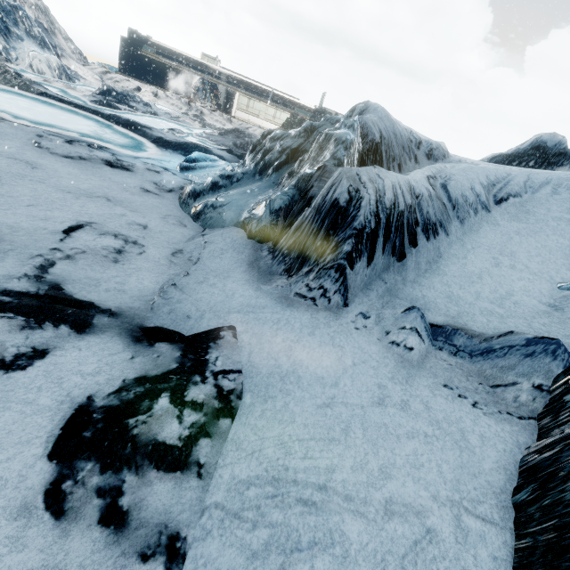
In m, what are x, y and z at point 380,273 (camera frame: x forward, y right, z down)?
(5.60, 1.88, -0.22)

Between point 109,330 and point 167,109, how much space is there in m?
34.8

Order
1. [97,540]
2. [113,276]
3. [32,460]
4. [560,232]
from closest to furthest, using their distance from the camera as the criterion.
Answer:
1. [97,540]
2. [32,460]
3. [113,276]
4. [560,232]

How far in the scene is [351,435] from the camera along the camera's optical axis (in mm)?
3369

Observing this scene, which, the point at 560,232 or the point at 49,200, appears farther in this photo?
the point at 49,200

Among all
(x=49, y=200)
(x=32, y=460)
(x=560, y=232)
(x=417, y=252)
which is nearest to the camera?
(x=32, y=460)

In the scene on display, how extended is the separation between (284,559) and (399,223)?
17.7 feet

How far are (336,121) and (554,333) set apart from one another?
895 centimetres

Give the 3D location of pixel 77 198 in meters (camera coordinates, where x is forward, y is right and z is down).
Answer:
(7.84, -5.69, -2.39)

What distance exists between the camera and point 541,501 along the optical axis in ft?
8.11

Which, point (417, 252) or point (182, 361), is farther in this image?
point (417, 252)

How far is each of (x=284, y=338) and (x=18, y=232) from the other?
227 inches

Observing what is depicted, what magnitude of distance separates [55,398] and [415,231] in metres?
6.50

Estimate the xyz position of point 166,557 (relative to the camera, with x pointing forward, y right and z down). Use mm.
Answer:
(2477, -1025, 2364)

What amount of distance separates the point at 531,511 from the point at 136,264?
6.95 m

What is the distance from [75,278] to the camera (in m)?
5.11

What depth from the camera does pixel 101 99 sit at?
21.8 metres

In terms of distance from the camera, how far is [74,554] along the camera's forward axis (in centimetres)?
235

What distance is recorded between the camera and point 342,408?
3.68 meters

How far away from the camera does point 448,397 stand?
12.3ft

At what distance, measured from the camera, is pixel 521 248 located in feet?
21.0

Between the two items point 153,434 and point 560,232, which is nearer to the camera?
point 153,434

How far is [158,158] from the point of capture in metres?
14.1
